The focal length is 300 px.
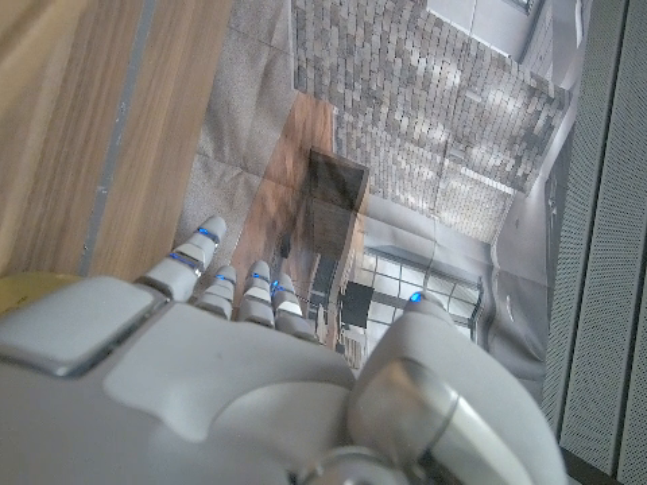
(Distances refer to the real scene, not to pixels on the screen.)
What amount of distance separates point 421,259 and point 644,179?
3.819ft

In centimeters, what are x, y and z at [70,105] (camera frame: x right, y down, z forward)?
(-15.1, -7.5, 17.6)

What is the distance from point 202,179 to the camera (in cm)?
51.0

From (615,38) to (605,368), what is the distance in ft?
4.174

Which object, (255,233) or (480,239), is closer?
(255,233)

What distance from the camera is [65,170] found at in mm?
183

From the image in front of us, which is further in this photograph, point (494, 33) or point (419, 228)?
point (494, 33)

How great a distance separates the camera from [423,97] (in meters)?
0.646

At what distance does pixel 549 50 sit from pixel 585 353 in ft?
3.610

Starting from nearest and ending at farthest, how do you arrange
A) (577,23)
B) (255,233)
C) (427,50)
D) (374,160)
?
(255,233), (374,160), (427,50), (577,23)

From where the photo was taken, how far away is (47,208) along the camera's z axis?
0.174m

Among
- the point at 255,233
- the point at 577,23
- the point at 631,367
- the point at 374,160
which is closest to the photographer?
the point at 255,233

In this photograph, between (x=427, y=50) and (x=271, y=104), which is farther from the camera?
(x=427, y=50)

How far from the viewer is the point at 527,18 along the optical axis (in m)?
0.745

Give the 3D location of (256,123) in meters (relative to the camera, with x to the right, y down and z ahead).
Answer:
(-0.122, -0.199, 0.541)

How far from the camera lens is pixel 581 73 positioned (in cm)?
78.0

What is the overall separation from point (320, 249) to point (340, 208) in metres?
0.085

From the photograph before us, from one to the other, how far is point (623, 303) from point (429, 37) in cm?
119.4

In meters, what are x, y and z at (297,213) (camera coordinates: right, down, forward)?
(-0.050, -0.049, 0.555)

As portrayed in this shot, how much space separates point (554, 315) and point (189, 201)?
1575 millimetres

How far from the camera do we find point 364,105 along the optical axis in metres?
0.604

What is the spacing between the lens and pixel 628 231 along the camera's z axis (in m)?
1.175

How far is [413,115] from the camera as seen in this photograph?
63.6cm
